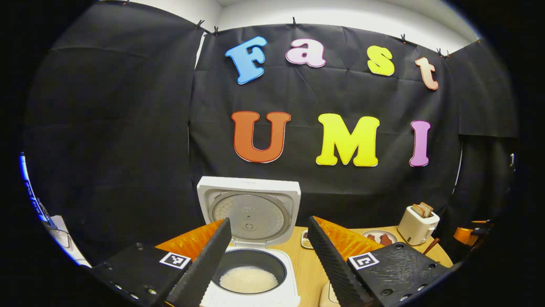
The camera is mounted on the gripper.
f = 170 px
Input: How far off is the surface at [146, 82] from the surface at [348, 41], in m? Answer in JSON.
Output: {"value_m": 1.120}
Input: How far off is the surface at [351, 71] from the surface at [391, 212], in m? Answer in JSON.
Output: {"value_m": 0.944}
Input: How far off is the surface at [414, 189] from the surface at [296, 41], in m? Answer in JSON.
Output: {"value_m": 1.211}
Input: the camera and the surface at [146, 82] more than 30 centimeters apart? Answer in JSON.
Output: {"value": true}
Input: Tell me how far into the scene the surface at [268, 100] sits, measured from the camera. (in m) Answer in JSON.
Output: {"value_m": 0.832}
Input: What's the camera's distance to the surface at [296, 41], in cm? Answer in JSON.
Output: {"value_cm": 75.2}
